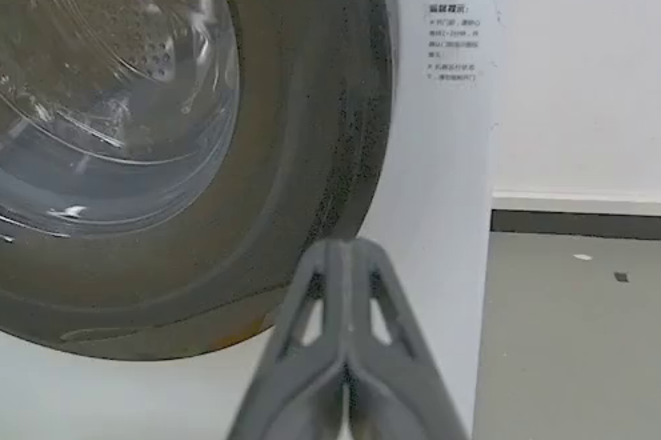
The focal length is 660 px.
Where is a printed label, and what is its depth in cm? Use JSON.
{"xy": [452, 23], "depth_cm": 37.9}
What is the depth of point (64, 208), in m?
0.533
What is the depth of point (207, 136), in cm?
49.3
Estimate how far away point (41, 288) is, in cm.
51.5
